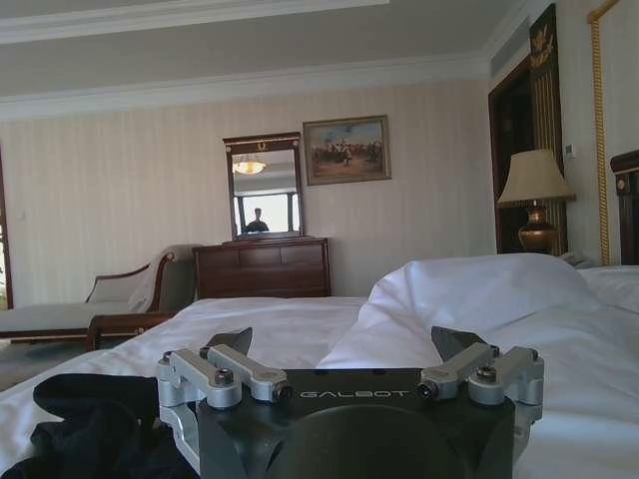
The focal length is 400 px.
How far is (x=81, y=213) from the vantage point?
3.916m

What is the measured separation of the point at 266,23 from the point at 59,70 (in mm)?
1926

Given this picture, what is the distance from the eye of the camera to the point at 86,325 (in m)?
3.220

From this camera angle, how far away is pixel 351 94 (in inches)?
145.97

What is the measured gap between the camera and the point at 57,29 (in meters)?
2.846

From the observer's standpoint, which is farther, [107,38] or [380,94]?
[380,94]

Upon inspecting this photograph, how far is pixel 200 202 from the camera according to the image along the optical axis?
3.843m

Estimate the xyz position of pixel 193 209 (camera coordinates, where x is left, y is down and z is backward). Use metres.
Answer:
(1.240, -0.361, -3.850)

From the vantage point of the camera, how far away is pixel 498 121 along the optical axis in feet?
11.411

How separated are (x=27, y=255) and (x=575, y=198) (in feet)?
15.663

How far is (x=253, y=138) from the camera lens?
12.171 feet

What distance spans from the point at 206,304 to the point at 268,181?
7.350 ft

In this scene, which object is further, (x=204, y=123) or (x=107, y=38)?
(x=204, y=123)

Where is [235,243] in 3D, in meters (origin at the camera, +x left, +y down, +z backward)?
(0.721, -0.016, -3.351)

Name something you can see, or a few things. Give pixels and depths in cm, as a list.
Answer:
- dark fabric (90, 418): 50.1 cm

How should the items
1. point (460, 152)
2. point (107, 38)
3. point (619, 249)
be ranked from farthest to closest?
point (460, 152), point (107, 38), point (619, 249)

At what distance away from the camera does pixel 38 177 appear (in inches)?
154.55

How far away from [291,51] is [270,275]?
6.308 feet
